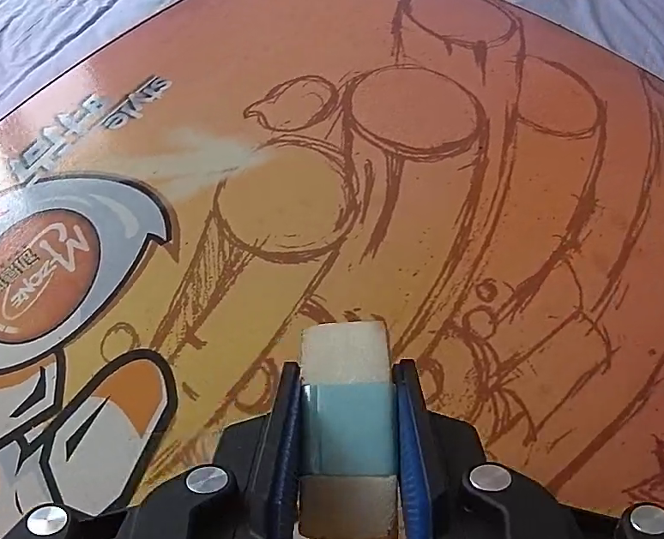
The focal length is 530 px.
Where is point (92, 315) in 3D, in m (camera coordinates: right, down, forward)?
(-0.086, 0.017, 0.175)

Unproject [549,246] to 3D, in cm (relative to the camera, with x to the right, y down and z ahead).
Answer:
(8.1, -0.8, 18.5)

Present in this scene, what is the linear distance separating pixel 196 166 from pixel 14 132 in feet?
0.377

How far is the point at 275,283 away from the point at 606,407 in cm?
12.0

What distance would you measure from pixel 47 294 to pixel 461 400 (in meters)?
0.153

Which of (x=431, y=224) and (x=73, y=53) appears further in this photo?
(x=73, y=53)

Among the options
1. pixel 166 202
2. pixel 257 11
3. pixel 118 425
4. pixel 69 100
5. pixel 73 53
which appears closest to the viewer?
pixel 118 425

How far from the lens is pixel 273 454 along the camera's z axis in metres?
0.087

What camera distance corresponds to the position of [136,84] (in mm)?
244

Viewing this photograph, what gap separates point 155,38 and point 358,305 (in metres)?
0.200

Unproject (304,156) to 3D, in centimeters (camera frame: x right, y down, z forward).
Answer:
(-1.1, -4.6, 21.1)

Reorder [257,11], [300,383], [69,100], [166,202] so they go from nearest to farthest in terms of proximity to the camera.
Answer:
[300,383] < [166,202] < [69,100] < [257,11]

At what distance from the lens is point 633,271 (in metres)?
0.178

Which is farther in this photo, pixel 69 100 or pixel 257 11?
pixel 257 11

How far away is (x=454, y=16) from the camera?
0.268 metres

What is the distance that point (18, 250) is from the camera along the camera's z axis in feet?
0.627

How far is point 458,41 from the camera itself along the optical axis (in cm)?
25.3

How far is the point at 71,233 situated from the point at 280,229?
8.6 centimetres

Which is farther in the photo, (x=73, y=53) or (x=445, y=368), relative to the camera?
(x=73, y=53)

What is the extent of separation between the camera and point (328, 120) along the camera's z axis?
0.727 ft

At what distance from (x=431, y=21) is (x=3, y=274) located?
248 mm

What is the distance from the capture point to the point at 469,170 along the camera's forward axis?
20.5 centimetres

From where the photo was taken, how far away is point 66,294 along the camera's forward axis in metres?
0.180
